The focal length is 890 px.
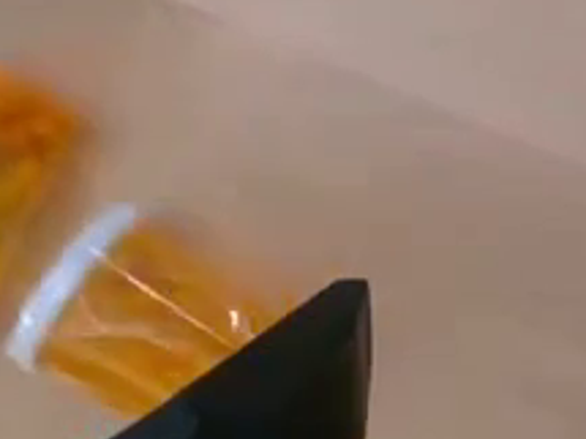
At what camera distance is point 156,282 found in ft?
0.82

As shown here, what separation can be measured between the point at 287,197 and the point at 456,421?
3.04 inches

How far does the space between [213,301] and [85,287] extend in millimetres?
35

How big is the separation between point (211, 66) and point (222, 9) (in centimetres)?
1.6

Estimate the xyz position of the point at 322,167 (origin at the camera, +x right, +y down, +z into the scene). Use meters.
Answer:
(0.009, -0.015, 0.244)

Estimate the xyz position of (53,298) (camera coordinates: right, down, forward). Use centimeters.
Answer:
(-6.3, 2.1, 25.4)

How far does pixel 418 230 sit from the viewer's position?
24.1cm

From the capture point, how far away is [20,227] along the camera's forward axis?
0.25 metres

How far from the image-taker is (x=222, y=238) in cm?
24.8

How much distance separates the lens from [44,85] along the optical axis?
254 mm

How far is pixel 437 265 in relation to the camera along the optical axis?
0.24m

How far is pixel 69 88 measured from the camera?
253 mm

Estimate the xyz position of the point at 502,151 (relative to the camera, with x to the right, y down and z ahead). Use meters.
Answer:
(0.059, -0.019, 0.237)

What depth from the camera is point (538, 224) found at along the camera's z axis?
23.6 centimetres

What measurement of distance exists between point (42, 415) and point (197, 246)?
0.06 m

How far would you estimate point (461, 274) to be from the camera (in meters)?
0.24

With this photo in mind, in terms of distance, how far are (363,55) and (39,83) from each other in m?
0.09

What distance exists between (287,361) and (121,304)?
0.564ft
